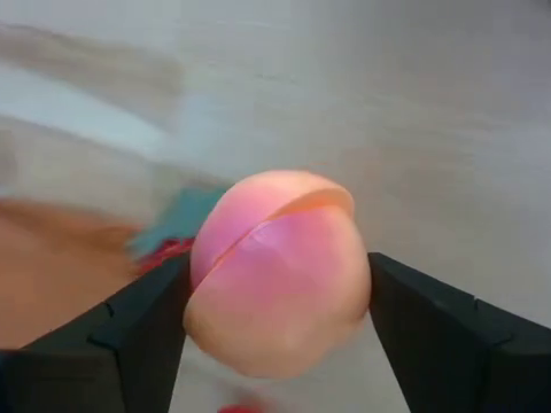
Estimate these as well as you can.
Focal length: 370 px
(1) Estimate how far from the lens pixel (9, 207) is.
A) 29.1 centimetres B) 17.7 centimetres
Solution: B
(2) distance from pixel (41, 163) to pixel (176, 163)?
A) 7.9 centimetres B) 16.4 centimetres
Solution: A
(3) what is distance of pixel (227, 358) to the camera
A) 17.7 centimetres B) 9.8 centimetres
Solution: B
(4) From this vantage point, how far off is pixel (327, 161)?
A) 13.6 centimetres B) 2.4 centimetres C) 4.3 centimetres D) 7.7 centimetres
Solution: A
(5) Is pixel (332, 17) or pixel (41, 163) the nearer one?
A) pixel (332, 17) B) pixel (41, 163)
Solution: A
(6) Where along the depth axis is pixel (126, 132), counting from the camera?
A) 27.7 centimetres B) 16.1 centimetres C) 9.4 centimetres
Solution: B
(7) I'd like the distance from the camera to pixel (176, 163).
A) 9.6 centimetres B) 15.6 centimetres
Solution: B
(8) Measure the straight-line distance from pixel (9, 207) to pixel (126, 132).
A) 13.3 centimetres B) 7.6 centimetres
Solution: B
